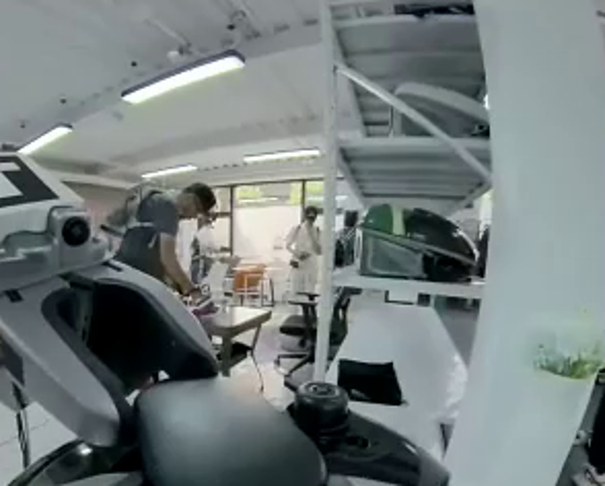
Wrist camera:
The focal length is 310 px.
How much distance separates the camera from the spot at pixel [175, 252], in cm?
182 cm.
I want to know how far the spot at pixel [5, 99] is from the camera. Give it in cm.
253 cm.
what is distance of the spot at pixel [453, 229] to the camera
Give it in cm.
100 cm.
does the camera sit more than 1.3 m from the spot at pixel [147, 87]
Yes.
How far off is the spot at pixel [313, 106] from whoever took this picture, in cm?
395 cm.
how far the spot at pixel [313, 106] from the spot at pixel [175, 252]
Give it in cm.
291 cm.
